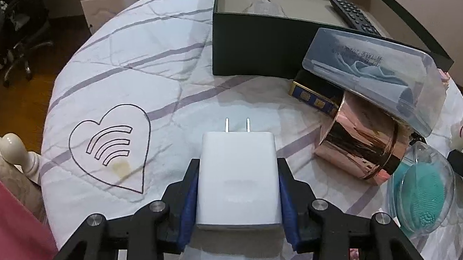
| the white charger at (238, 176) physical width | 3.9 cm |
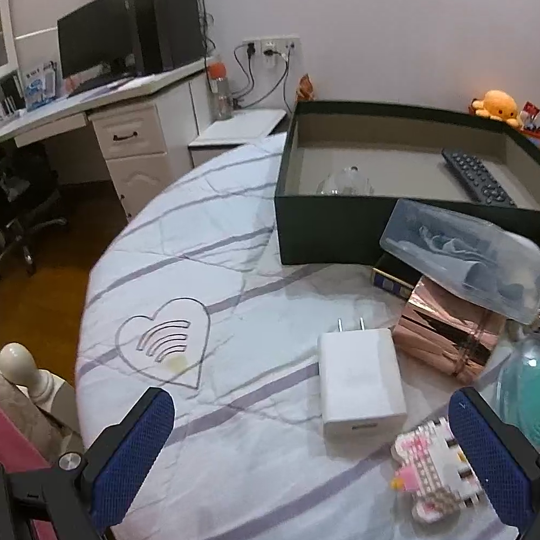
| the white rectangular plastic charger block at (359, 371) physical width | 3.8 cm |
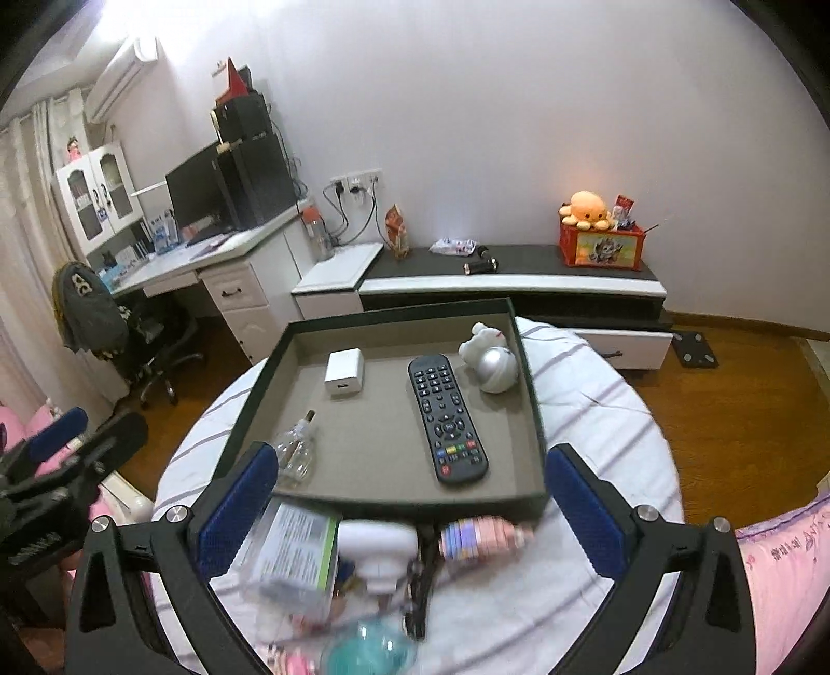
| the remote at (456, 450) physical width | 4.3 cm |
